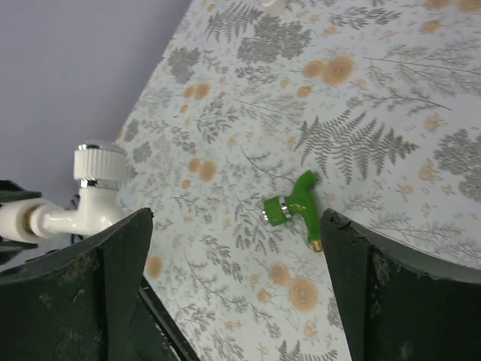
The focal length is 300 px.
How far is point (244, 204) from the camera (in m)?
0.458
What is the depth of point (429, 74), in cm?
35.0
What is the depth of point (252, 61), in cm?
53.5
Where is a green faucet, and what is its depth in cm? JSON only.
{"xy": [295, 206], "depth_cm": 37.9}
